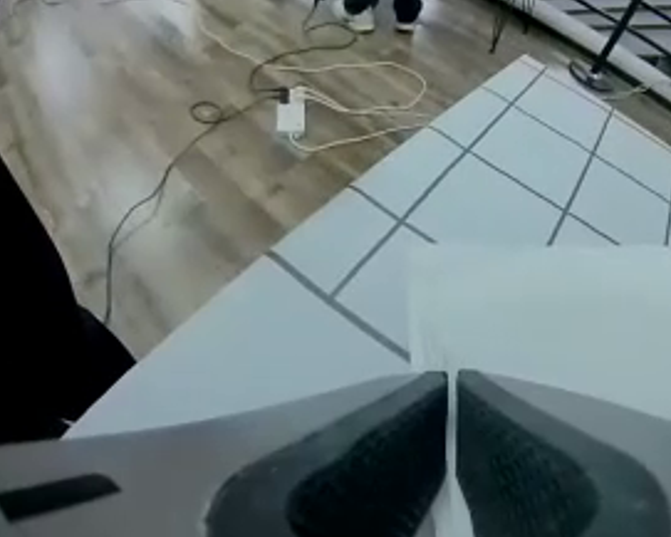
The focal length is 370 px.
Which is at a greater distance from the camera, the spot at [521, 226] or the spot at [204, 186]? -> Probably the spot at [204, 186].
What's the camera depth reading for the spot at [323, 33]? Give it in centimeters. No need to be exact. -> The depth is 154 cm.
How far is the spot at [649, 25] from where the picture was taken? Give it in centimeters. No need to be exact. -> Roughly 134 cm.
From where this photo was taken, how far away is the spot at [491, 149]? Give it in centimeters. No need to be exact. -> It's roughly 20 cm from the lens.
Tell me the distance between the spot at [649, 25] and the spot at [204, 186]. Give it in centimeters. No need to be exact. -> Estimated: 248 cm.
